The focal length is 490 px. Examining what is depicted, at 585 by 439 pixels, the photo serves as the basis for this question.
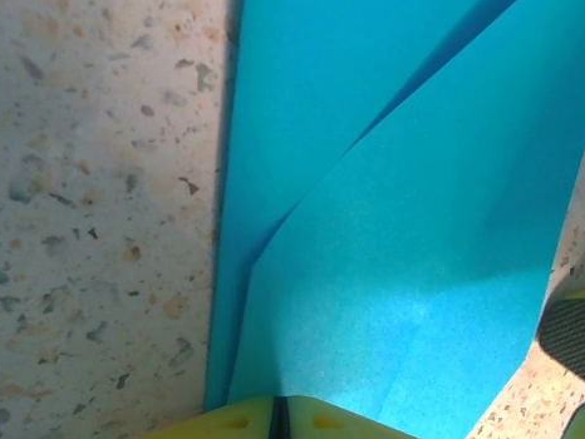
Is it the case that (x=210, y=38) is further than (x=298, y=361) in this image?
No

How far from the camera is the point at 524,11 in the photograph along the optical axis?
3.76 inches

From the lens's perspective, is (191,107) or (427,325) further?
(427,325)

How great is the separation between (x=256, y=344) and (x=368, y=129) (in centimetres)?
4.2

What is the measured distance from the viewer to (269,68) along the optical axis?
0.235 ft

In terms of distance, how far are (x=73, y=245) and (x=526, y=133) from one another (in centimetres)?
9.2

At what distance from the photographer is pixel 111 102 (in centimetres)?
6.2

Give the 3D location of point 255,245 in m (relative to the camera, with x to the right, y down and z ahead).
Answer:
(-0.006, 0.004, 0.079)

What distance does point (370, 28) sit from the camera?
0.259 ft

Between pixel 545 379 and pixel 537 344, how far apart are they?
0.02 meters

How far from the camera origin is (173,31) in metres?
0.06

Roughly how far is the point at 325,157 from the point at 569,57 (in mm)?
64

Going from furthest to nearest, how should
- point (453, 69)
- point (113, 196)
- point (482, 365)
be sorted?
point (482, 365)
point (453, 69)
point (113, 196)

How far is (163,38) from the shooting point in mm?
64

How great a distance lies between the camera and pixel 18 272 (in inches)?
2.44

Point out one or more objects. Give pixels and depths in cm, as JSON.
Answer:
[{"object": "paper", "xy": [401, 190], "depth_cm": 9.2}]

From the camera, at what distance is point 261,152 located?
75 mm

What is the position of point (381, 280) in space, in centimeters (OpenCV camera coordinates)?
(1.7, 1.2, 9.6)
